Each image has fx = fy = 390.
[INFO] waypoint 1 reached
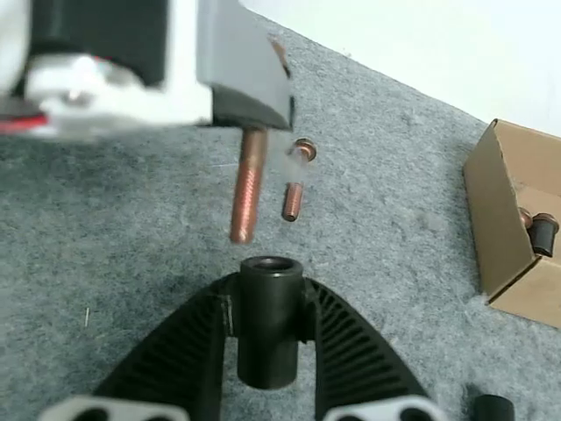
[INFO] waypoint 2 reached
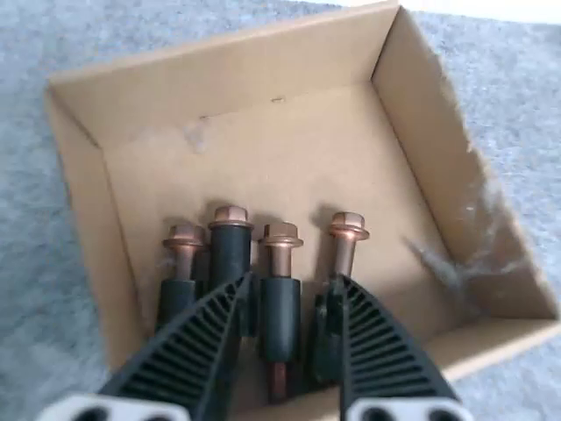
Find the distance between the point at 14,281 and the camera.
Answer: 181 millimeters
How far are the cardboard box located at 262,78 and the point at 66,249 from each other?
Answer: 126 millimeters
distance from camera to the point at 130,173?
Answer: 197 millimeters
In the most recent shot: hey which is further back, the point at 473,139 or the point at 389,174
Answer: the point at 389,174
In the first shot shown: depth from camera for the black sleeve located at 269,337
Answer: 113 millimeters
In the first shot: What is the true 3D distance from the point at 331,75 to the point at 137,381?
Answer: 398 millimeters
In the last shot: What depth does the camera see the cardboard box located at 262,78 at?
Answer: 199 millimeters
